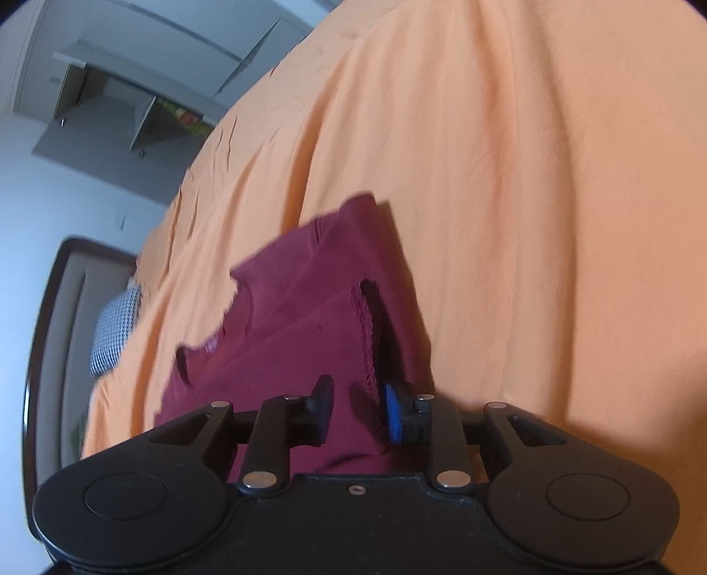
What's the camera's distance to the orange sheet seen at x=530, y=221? 0.124 m
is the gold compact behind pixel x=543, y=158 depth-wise can't see any gold compact
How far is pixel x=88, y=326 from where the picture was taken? 1.421 m
